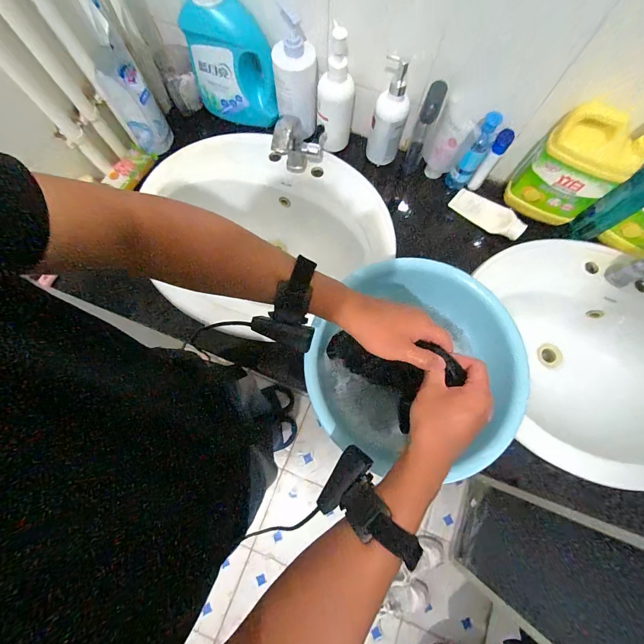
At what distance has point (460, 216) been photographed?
69.3cm

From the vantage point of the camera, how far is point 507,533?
100.9cm

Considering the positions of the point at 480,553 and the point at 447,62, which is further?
the point at 480,553

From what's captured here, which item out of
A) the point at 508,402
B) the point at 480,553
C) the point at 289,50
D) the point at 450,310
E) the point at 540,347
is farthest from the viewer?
the point at 480,553

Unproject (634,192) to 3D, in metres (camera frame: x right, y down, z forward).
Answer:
(0.542, -0.225, 0.547)

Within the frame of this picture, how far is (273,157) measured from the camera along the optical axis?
702mm

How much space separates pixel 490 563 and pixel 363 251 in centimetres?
108.0

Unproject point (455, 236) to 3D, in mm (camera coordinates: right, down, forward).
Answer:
(299, -192, 710)

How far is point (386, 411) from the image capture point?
0.528m

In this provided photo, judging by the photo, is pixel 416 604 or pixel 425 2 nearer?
pixel 425 2

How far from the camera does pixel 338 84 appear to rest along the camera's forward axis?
0.603 m

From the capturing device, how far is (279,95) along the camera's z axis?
2.087ft

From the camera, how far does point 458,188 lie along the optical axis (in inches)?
27.25

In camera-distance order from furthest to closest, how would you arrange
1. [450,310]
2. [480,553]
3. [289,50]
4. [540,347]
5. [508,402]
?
[480,553] → [540,347] → [289,50] → [450,310] → [508,402]

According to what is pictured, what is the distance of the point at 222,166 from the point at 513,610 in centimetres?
140.9

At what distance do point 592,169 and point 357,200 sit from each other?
0.409m

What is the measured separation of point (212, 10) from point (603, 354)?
40.00 inches

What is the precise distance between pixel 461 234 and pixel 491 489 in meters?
0.915

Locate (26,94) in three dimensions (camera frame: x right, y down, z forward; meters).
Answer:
(-0.498, -0.384, 0.532)

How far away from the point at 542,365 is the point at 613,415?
153 millimetres

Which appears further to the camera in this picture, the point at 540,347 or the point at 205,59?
the point at 540,347

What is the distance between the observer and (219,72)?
62.6 cm

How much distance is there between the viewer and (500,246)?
67.7cm
